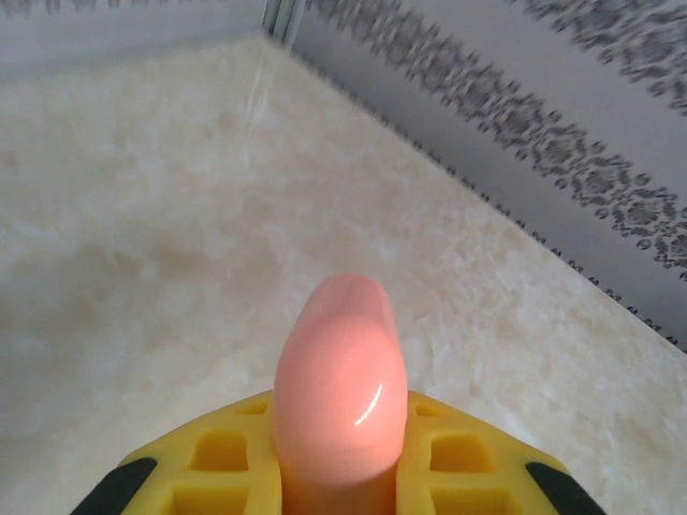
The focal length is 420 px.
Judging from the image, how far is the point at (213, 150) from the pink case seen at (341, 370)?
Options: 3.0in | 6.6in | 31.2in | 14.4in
14.4in
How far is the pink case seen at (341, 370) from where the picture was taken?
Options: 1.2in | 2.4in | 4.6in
2.4in
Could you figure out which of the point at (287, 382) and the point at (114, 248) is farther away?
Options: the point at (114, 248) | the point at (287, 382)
the point at (114, 248)
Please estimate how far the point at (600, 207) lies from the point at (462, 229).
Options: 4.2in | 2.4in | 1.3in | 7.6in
7.6in
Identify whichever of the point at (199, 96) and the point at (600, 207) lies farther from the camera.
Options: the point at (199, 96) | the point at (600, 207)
the point at (600, 207)
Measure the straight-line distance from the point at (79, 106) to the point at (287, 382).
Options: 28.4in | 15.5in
15.5in
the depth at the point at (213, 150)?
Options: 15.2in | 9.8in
15.2in
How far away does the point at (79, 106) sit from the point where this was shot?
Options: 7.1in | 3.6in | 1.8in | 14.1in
14.1in
